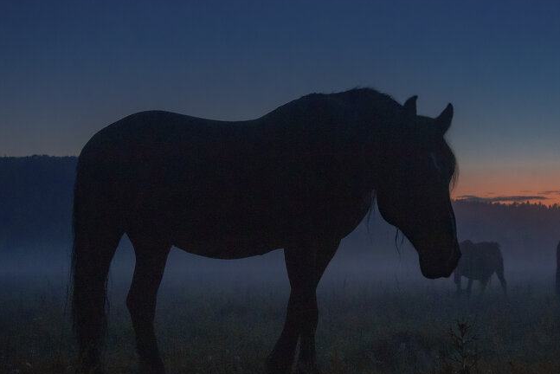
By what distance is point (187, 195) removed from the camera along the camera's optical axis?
19.6ft

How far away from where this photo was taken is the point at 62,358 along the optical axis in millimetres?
6981

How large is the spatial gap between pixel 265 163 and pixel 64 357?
4.38 metres

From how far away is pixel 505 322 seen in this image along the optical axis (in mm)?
10321

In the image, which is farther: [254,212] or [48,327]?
[48,327]

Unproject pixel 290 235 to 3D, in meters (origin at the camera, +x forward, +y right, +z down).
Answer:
(5.47, 0.11, 0.47)

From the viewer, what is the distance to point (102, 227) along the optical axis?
6.48 m

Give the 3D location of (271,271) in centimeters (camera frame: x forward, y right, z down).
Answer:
(5502, -77, 834)

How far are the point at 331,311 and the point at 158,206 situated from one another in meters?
7.85

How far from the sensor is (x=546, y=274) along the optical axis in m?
36.8

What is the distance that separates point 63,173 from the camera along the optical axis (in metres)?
70.0

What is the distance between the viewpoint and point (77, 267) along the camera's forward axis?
653 cm

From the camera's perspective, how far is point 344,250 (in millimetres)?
77486

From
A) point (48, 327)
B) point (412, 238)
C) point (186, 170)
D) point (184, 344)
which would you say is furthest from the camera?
point (48, 327)

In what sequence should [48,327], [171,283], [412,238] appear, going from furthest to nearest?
[171,283], [48,327], [412,238]

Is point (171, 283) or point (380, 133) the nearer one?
point (380, 133)

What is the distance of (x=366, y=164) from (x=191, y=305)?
471 inches

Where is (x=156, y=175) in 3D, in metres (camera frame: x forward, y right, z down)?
(6.17, -1.29, -0.11)

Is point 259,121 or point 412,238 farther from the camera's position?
point 259,121

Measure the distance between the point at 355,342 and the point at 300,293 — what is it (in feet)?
11.8

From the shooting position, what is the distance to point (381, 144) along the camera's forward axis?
524 centimetres

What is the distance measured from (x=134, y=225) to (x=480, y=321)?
739 cm

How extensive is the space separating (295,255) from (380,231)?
6923 cm
